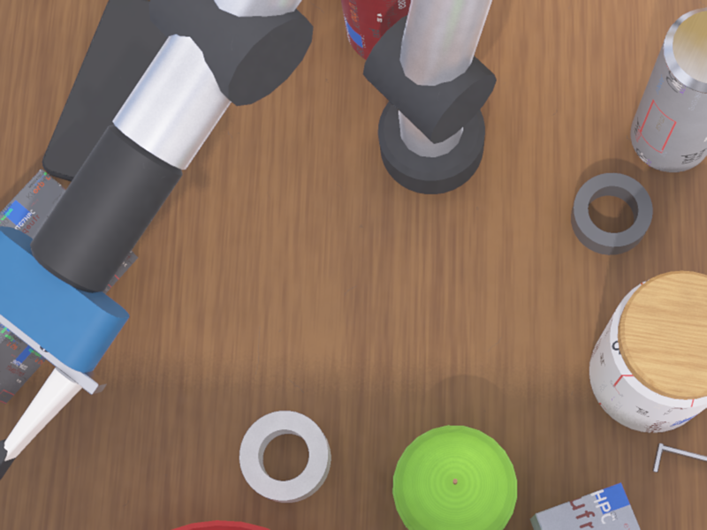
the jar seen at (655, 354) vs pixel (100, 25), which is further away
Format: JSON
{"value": "pixel (100, 25)"}
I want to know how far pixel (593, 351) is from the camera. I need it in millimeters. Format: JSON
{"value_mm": 736}
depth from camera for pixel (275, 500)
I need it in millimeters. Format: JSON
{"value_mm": 728}
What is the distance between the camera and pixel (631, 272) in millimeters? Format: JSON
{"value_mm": 762}
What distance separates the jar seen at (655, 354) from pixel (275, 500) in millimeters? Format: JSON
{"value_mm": 254}
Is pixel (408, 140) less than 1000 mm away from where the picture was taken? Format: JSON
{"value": true}
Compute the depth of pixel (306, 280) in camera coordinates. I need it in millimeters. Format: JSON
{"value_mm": 777}
